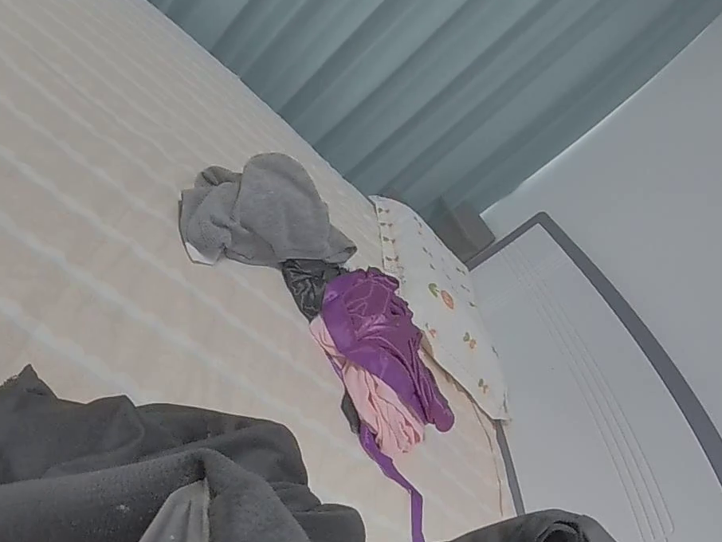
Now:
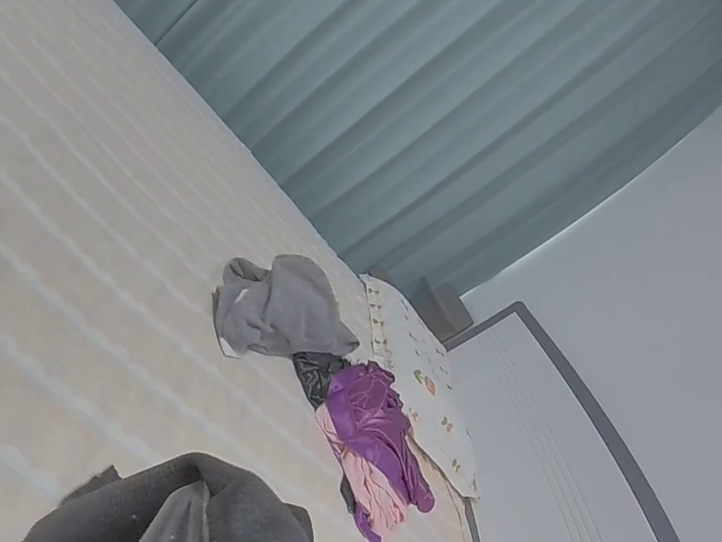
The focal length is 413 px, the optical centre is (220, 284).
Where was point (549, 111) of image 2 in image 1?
[555, 8]
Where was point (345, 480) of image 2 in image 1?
[347, 396]
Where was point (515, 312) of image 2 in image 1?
[538, 224]
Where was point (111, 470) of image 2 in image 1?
[29, 371]
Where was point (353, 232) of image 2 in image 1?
[357, 153]
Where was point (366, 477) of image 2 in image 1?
[371, 391]
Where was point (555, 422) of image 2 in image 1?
[589, 334]
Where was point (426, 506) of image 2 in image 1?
[445, 424]
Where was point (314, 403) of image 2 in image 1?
[307, 315]
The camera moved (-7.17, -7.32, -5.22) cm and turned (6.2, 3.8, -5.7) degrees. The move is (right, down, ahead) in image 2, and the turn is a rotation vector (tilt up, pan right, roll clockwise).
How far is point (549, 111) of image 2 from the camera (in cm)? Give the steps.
Same point in image 1: (555, 8)
Lens distortion: too large to triangulate
Estimated depth ≈ 129.8 cm
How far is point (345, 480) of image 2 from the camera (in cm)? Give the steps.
Same point in image 1: (347, 396)
Lens distortion: too large to triangulate
Estimated depth ≈ 58.1 cm
